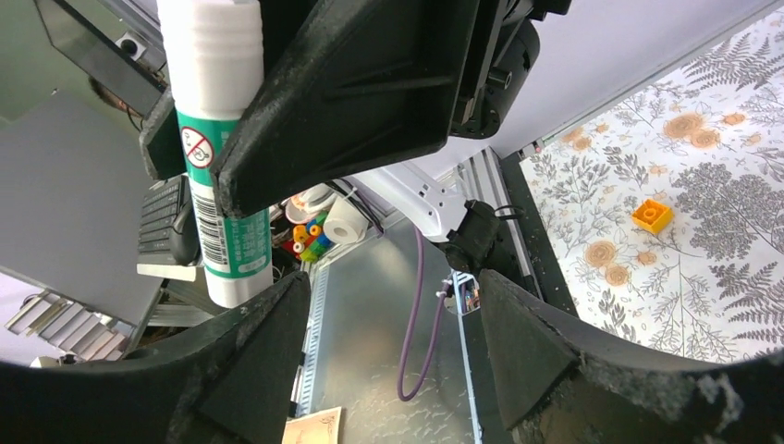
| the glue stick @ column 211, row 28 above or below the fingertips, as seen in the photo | above |
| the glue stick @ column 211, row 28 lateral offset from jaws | 3 cm left |
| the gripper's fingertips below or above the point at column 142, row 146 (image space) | below |
